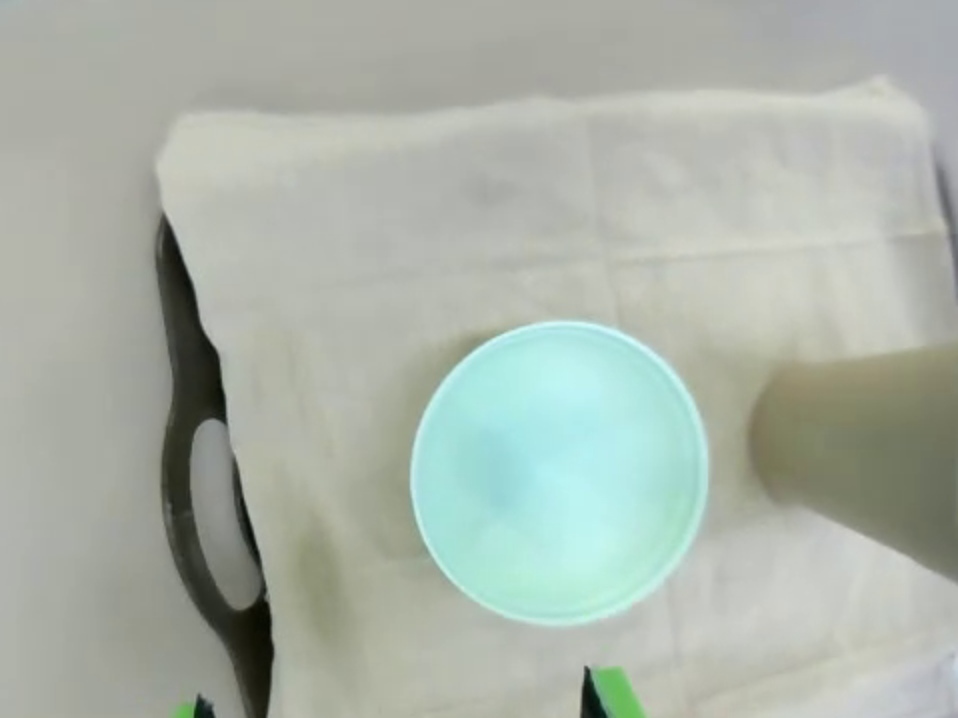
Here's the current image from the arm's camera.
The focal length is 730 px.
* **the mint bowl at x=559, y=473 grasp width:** 12 cm.
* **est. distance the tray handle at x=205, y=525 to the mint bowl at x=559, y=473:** 16 cm.
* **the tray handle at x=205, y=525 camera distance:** 32 cm.
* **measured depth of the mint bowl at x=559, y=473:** 30 cm.
